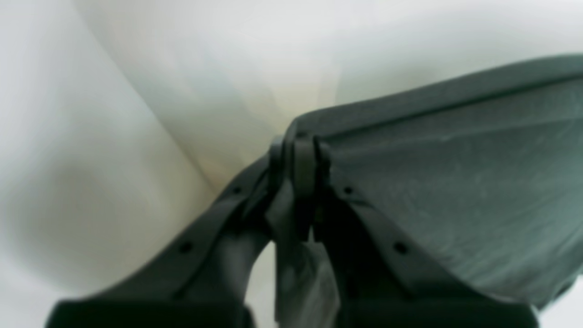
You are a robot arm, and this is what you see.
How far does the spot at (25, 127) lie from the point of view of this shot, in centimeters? Somewhere near 37.0 centimeters.
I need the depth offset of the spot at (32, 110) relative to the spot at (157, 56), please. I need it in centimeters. Something like -14.7 centimeters.
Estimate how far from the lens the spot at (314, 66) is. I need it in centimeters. 49.7 centimeters.
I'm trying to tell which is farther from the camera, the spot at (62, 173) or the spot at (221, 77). The spot at (221, 77) sits farther back.
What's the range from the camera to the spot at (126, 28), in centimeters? Roughly 50.0 centimeters from the viewpoint.
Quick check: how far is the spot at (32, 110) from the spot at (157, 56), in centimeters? 23.9 centimeters
